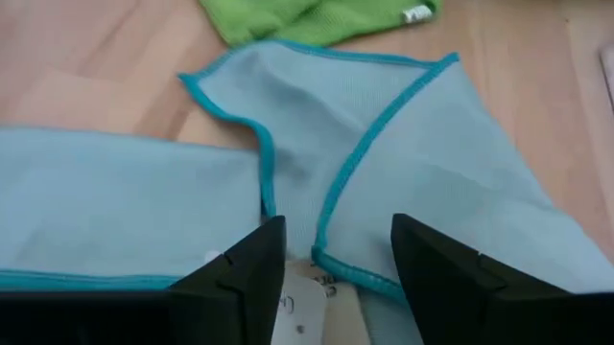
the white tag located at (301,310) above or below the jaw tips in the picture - Below
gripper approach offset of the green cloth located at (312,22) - 0.130 meters
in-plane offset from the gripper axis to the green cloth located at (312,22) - Left: 0.008 meters; up: 0.078 meters
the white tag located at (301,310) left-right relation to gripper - Left
